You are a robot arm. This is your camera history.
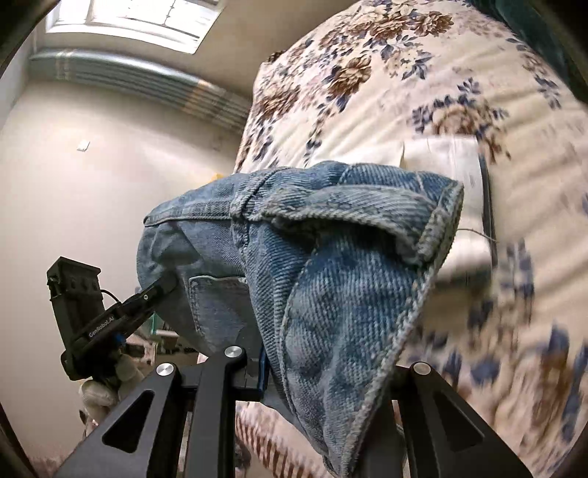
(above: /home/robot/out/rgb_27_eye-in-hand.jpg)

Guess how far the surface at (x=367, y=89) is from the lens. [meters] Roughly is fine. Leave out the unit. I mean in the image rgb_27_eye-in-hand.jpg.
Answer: 0.4
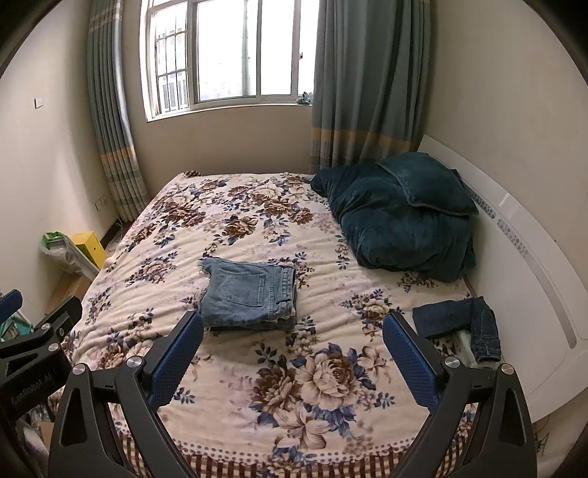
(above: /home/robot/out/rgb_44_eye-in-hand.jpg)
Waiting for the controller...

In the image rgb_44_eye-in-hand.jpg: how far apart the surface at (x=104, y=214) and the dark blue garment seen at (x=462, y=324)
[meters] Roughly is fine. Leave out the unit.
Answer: 2.7
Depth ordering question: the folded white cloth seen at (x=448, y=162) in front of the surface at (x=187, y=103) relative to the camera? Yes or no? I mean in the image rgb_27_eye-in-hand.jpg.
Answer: yes
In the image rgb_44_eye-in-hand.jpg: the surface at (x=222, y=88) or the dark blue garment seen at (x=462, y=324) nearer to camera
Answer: dark blue garment seen at (x=462, y=324)
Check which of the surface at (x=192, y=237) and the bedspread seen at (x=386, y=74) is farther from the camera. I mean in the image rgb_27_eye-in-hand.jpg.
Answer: bedspread seen at (x=386, y=74)
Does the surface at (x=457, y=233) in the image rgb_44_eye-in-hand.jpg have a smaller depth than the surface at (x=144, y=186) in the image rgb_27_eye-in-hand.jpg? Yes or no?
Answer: yes
